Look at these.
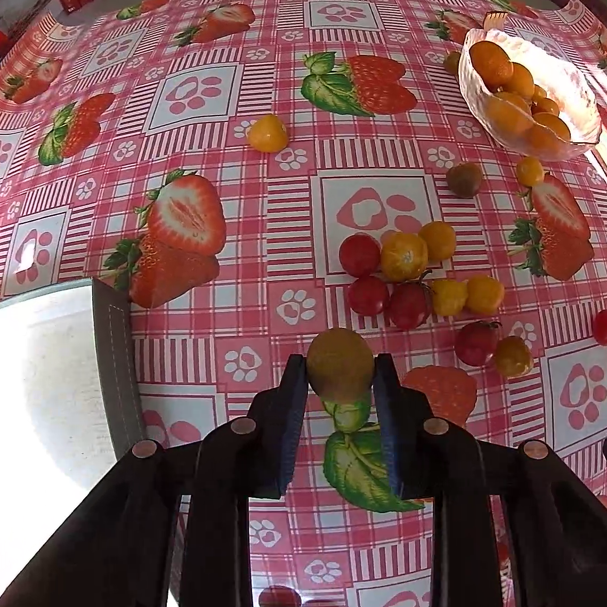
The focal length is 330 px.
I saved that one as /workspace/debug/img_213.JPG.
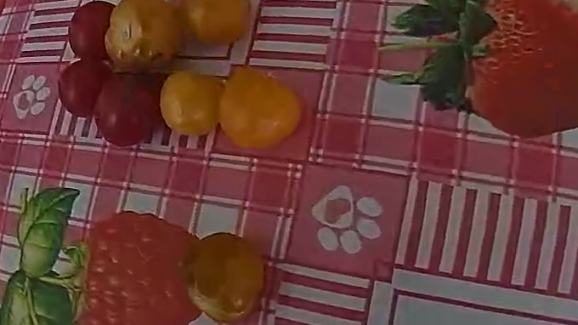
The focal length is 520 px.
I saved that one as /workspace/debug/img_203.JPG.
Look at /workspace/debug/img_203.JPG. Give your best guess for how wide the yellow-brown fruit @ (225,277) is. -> 0.8 inches
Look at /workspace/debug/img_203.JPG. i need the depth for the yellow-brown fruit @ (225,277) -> 5.2 inches
